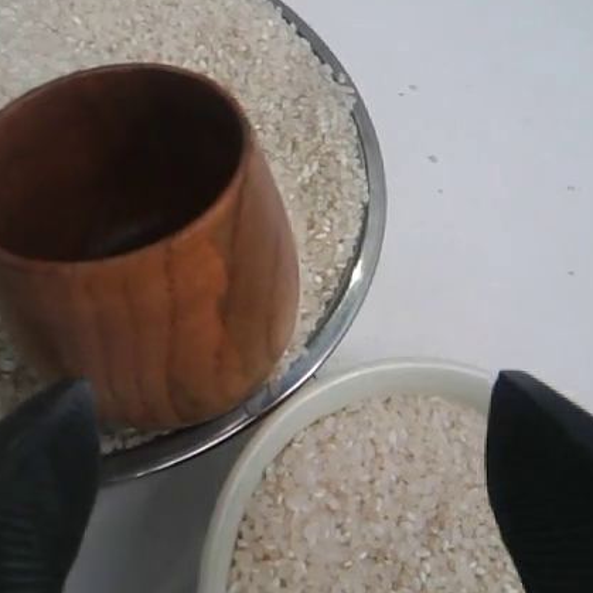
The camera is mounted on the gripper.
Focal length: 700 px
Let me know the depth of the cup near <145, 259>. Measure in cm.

13.3 centimetres

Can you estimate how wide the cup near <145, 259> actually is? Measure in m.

0.066 metres

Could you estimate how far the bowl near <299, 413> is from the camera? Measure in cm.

18.9 centimetres

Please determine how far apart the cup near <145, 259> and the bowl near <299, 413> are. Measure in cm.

7.6 centimetres

